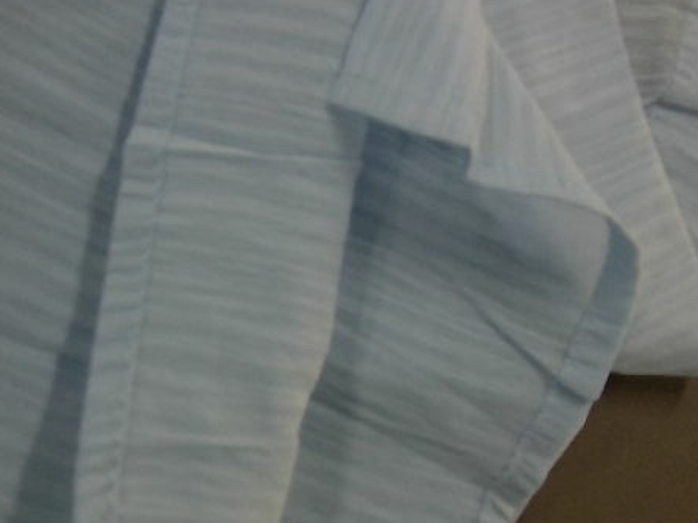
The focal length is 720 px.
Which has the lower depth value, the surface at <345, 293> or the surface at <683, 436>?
The closer one is the surface at <345, 293>.

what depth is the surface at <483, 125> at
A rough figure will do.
About 6 inches.

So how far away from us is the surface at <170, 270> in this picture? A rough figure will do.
Roughly 6 inches.

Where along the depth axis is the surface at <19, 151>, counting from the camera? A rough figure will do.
It's about 5 inches away.

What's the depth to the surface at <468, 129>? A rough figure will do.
It's 6 inches away.

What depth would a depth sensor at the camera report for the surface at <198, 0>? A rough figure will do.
6 inches or so.

